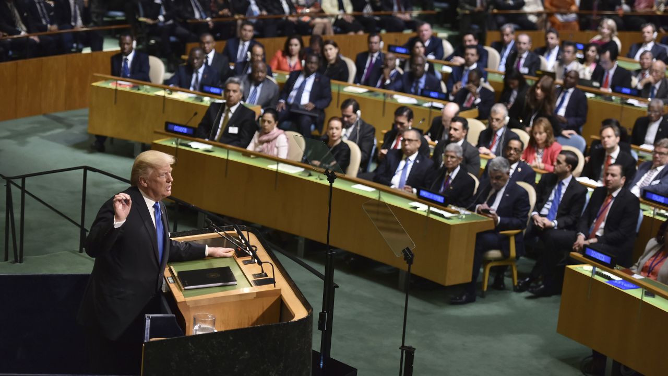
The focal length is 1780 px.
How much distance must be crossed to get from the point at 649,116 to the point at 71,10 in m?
8.75

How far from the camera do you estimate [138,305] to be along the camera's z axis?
716 cm

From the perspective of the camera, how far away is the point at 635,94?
19.7 meters

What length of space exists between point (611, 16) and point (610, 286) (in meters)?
20.4

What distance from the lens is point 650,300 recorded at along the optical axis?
1022 centimetres

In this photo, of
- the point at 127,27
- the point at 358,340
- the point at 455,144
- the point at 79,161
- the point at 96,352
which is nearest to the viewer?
the point at 96,352

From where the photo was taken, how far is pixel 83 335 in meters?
8.35

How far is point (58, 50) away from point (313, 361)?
13132mm

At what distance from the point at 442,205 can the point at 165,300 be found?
19.0ft

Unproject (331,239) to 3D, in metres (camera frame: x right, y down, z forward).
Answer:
(-0.02, 0.41, 13.98)

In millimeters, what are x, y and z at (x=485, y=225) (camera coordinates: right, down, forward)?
(1099, 274, 12875)

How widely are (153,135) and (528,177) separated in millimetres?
5302

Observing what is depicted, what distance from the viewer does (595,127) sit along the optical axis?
19.6m

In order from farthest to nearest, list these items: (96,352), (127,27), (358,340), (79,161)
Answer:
1. (127,27)
2. (79,161)
3. (358,340)
4. (96,352)

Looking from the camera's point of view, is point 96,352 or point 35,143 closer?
point 96,352

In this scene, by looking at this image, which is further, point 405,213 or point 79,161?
point 79,161

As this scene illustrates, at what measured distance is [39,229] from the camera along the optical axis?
46.5ft

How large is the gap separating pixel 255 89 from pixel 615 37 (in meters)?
7.92

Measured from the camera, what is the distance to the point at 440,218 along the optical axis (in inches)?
498

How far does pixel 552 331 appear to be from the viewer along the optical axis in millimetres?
12164

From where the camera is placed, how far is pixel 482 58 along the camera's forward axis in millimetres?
23656

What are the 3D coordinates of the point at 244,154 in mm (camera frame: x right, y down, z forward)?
(-754, -279, 14977)

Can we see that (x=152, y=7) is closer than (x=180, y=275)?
No
